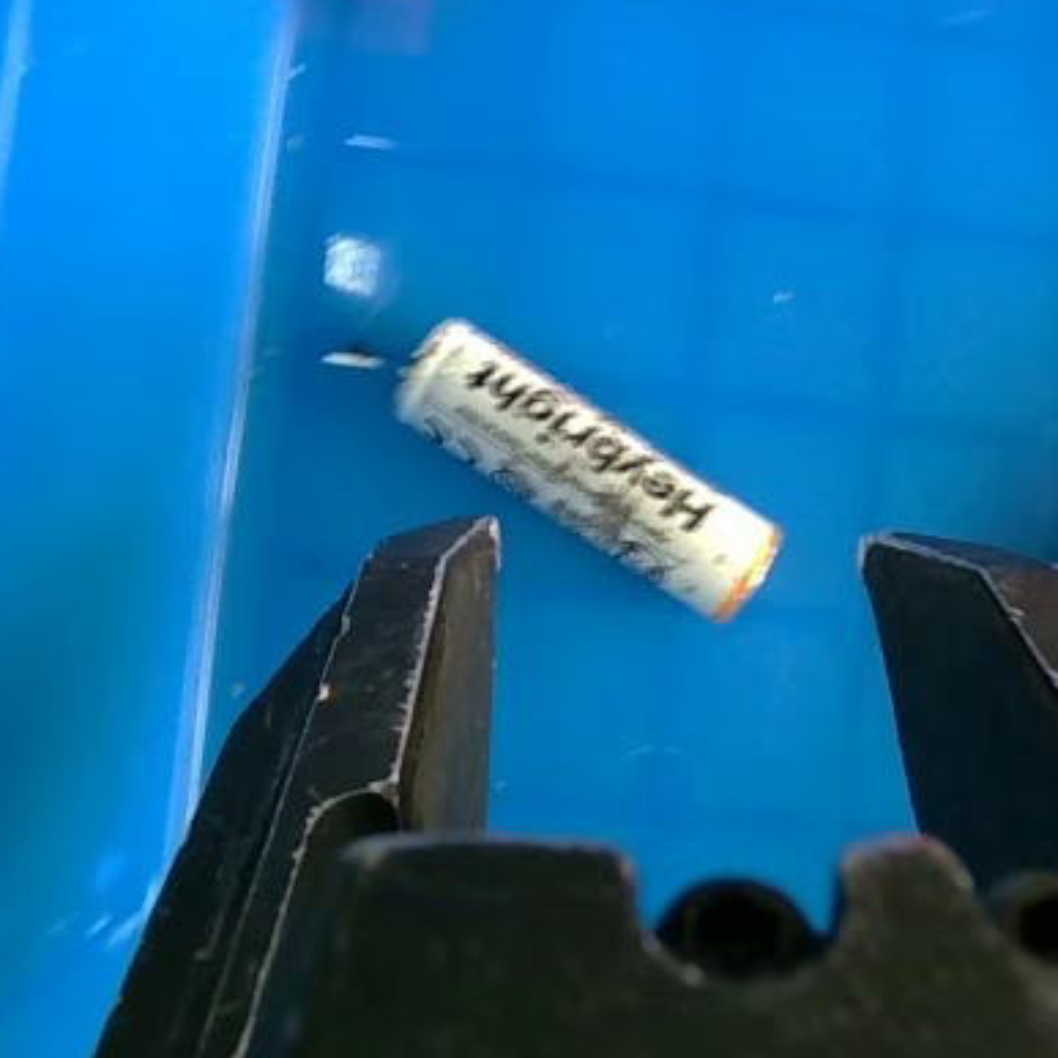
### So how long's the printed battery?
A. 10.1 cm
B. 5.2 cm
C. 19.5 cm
B.

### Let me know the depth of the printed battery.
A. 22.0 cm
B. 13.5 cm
B.

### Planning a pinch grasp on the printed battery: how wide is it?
1.5 cm.

